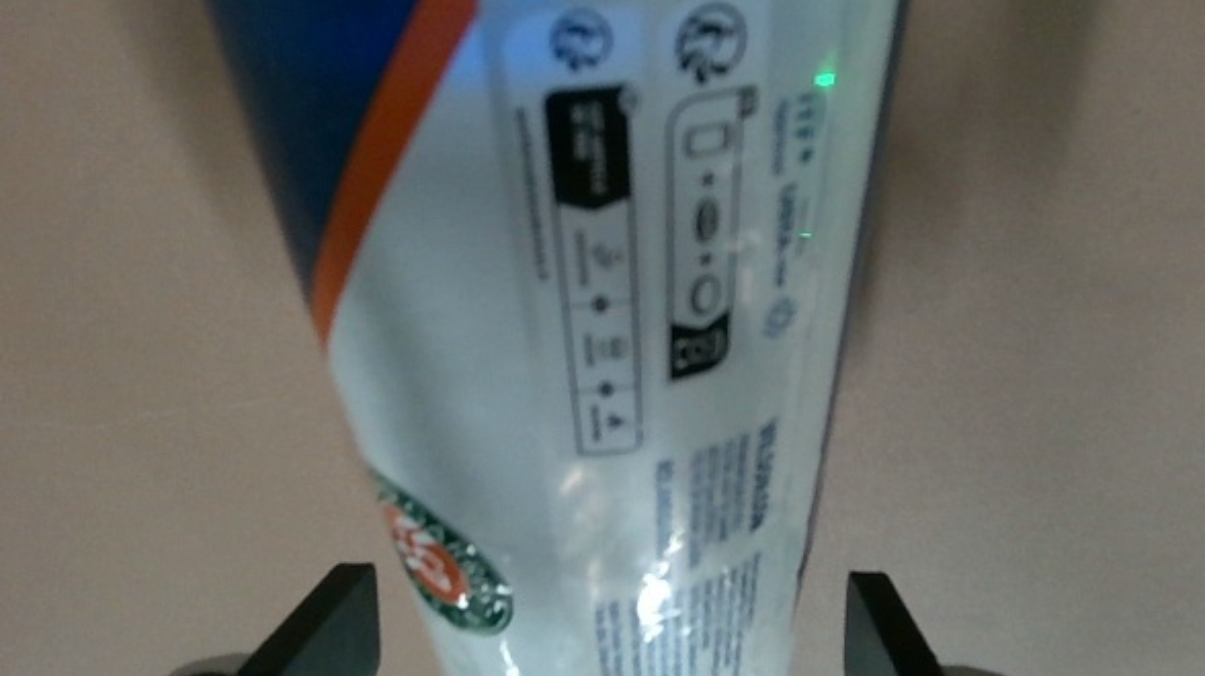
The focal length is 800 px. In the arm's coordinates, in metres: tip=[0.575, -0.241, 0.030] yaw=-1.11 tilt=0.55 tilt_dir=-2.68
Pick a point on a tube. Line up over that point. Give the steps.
Tube: at (562, 62)
Spot straight below the gripper: (619, 469)
Error right in the picture ≈ 0.005 m, after correcting for the viewing angle (in raw pixels, the point is left of the landing spot)
Error up in the picture ≈ 0.128 m
Picture right, in the arm's axes = (cos(yaw), sin(yaw)) = (cos(-1.11), sin(-1.11)) = (0.445, -0.896)
Picture up, in the arm's axes = (-sin(yaw), cos(yaw)) = (0.896, 0.445)
Move = error right · picture right + error up · picture up = 0.005 · (0.445, -0.896) + 0.128 · (0.896, 0.445) = (0.117, 0.052) m
Goal = tip + move = (0.575, -0.241) + (0.117, 0.052) = (0.692, -0.189) m
Length of the move = √(0.117² + 0.052²) = 0.128 m
Already lined up (within 0.02 m)? 0.128 ≥ 0.02, so no
